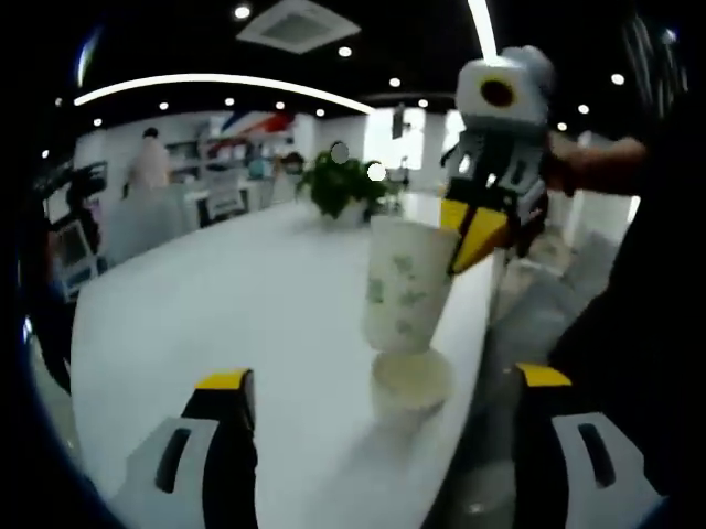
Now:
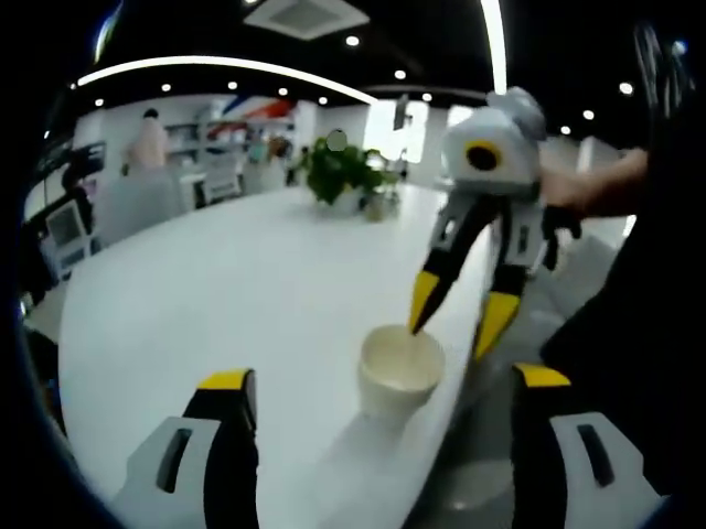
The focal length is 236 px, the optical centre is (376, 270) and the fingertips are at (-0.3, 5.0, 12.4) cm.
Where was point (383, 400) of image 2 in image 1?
[396, 410]
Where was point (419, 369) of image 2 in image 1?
[431, 379]
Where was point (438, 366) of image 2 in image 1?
[449, 375]
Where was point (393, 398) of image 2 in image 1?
[406, 407]
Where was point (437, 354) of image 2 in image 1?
[447, 365]
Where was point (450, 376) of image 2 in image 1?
[462, 383]
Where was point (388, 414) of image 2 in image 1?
[402, 422]
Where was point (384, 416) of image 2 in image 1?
[398, 424]
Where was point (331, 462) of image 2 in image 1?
[345, 470]
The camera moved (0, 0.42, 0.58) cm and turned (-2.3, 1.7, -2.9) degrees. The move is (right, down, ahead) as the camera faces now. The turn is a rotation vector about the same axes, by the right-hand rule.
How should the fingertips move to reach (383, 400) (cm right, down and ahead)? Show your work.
In image 1: (396, 410)
Lens distortion: too large to triangulate
Depth: about 16.1 cm
Right of the camera: about 0.5 cm
Down from the camera: about 9.9 cm
From the fingertips = (right, down, depth) - fingertips = (0.5, 9.9, 16.1) - (-0.3, 5.0, 12.4) = (0.8, 4.9, 3.7) cm
If I closed now, would that point be between the fingertips? no
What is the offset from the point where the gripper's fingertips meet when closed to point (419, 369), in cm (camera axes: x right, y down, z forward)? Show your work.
In image 1: (431, 379)
Lens distortion: small
Corrected for the turn = (431, 379) rotated by (2.3, -1.7, 2.9) degrees = (418, 369)
Shift in x = 418 - 419 = -1 px, too small to triangulate
Depth: about 19.0 cm
Right of the camera: about 3.7 cm
Down from the camera: about 8.6 cm
From the fingertips = (right, down, depth) - fingertips = (3.7, 8.6, 19.0) - (-0.3, 5.0, 12.4) = (4.0, 3.6, 6.6) cm
If I closed now, would that point be between the fingertips? no
